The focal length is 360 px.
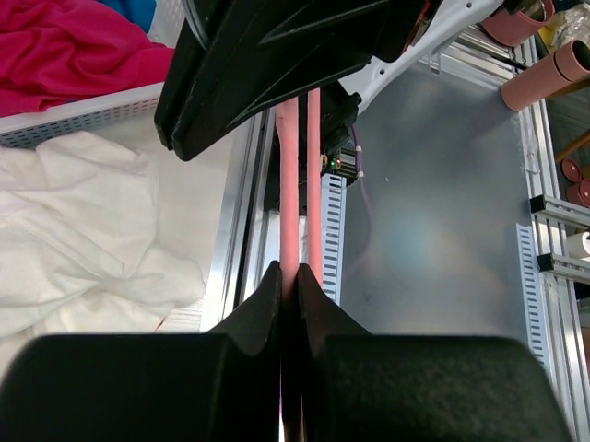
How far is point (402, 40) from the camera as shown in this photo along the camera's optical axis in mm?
123

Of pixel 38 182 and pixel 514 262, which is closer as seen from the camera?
pixel 38 182

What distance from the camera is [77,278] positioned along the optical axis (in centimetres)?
29.5

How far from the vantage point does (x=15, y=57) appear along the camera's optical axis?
306 millimetres

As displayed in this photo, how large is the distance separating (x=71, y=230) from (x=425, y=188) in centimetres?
49.8

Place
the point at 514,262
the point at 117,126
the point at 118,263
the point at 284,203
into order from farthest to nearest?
the point at 514,262 → the point at 117,126 → the point at 118,263 → the point at 284,203

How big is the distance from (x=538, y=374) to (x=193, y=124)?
0.298 feet

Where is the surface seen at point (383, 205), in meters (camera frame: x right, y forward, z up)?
(0.132, 0.548, 0.028)

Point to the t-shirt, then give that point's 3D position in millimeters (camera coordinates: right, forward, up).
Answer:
(92, 230), at (-176, 308, -6)

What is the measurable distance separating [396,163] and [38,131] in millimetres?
475

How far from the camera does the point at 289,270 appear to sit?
0.130 metres

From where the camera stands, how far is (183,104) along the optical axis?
0.312 feet

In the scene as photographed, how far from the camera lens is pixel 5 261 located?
0.860ft

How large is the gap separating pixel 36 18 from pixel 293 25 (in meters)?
0.341

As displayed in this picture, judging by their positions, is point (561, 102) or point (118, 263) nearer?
point (118, 263)

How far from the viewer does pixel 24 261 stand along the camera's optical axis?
0.273 meters

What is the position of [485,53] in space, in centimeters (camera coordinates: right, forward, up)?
(39.9, 75.1, 36.1)

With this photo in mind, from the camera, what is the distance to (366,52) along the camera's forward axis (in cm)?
12.8
